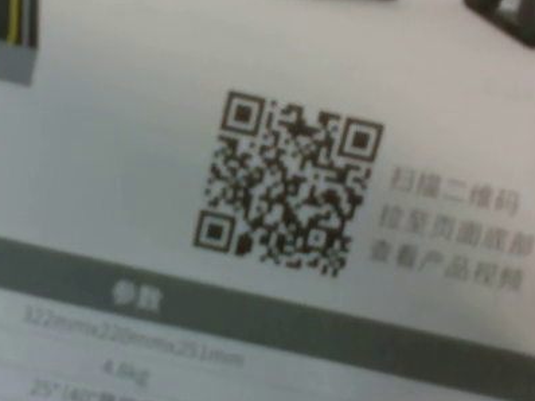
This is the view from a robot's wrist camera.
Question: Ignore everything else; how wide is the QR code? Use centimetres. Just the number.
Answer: 2.3

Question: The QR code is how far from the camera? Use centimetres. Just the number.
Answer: 12.0

